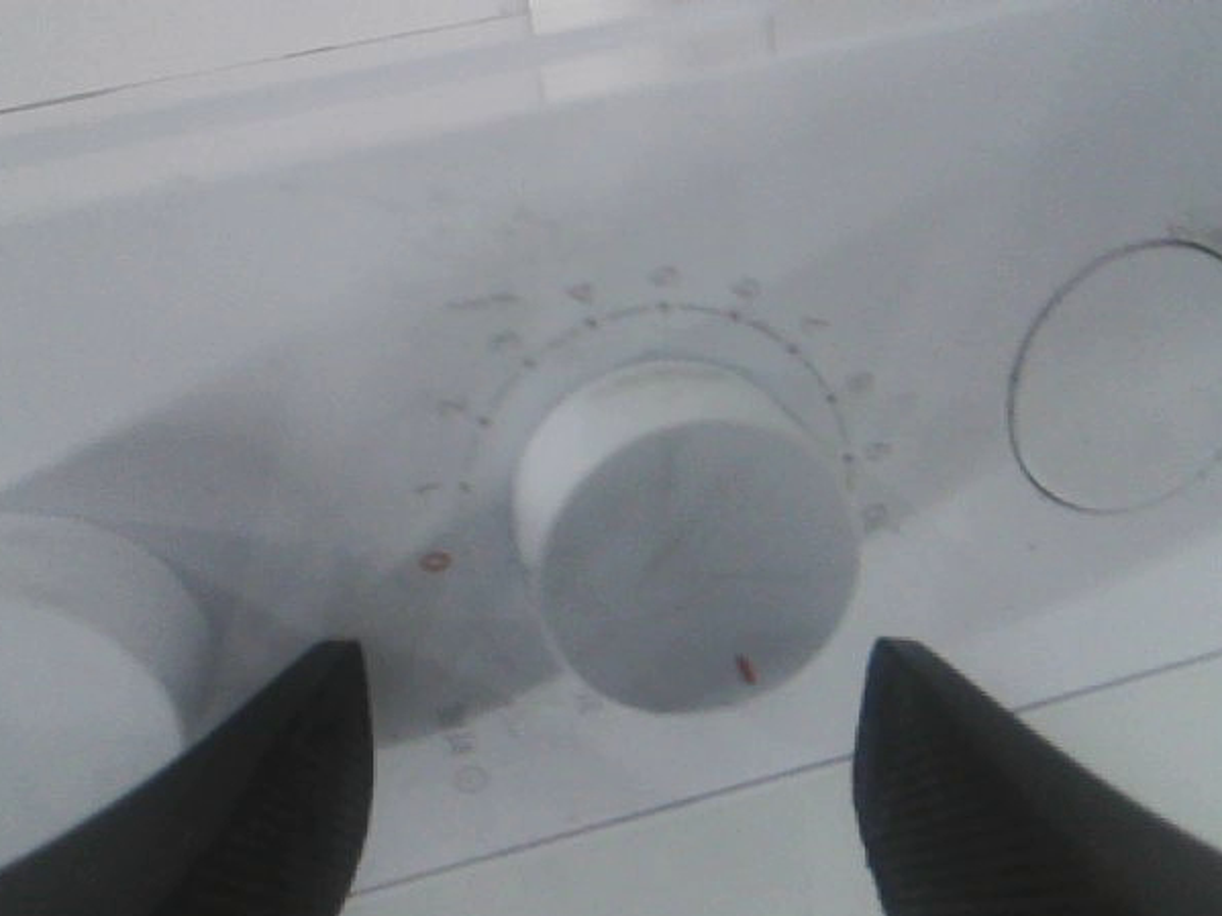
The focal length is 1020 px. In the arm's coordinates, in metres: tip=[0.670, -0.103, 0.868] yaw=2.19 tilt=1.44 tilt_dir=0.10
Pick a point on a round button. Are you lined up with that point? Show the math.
Round button: at (1137, 376)
Where the gripper would land if it went straight down: (694, 692)
Error right in the picture: about -0.024 m (measured in the arm's xy plane; from this camera angle, the point appears right of the landing spot)
Error up in the picture: about 0.000 m
Picture right, in the arm's axes = (cos(yaw), sin(yaw)) = (cos(2.19), sin(2.19)) = (-0.580, 0.814)
Picture up, in the arm's axes = (-sin(yaw), cos(yaw)) = (-0.814, -0.580)
Move = error right * picture right + error up * picture up = -0.024 * (-0.580, 0.814) + 0.000 * (-0.814, -0.580) = (0.014, -0.020) m
Goal = tip + move = (0.670, -0.103) + (0.014, -0.020) = (0.684, -0.123) m
Distance to move = sqrt(0.014^2 + (-0.020)^2) = 0.024 m
Lined up (within 0.02 m)? 0.024 >= 0.02, so no
